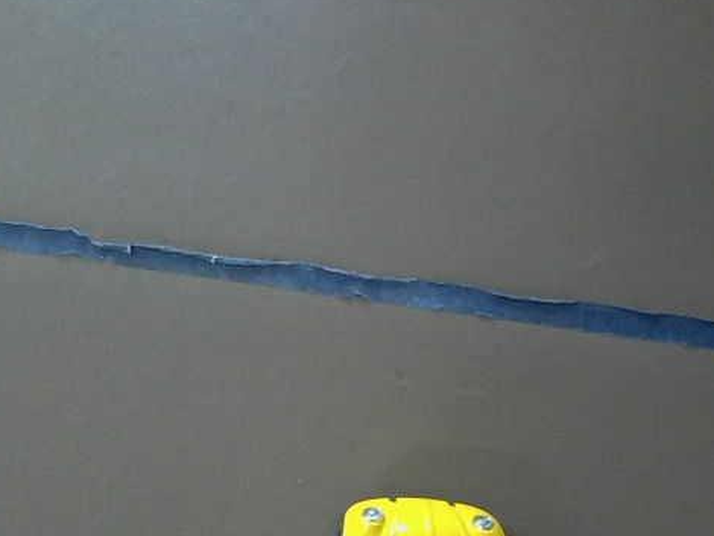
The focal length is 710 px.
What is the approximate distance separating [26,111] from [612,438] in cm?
21.7

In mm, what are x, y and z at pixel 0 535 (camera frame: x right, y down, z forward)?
(-103, 77, 203)

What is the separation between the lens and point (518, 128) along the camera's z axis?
0.25 metres

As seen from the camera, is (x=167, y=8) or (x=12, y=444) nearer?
(x=12, y=444)

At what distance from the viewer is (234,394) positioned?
21.7 centimetres

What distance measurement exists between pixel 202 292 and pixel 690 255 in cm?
16.3

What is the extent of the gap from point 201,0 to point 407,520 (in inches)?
7.24

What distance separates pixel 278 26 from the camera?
9.77 inches

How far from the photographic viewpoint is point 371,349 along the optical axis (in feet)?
0.73

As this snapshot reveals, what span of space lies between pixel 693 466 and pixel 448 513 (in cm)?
8.6

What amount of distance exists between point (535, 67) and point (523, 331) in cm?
9.5

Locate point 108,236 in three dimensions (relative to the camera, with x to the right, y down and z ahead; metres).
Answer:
(-0.079, -0.010, 0.226)

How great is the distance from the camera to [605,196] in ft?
0.79

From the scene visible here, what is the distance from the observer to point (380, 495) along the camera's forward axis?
213 millimetres

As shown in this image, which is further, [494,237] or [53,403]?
[494,237]

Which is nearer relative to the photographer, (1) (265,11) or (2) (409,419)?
(2) (409,419)

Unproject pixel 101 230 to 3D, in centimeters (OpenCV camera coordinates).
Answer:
(-8.1, -1.2, 22.7)

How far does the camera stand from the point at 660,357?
0.23 m

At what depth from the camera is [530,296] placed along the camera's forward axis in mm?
232

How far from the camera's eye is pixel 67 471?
8.21 inches

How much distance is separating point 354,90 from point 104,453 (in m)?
0.14
